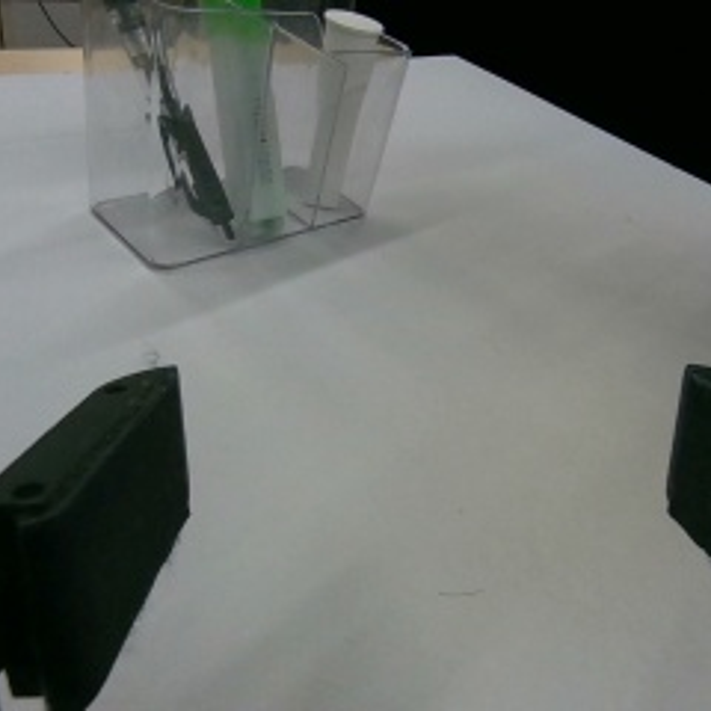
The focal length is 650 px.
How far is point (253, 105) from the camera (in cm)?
24.3
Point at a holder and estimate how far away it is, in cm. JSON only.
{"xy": [241, 111], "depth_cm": 24.0}
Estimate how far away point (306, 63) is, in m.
0.248
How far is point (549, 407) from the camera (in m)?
0.258
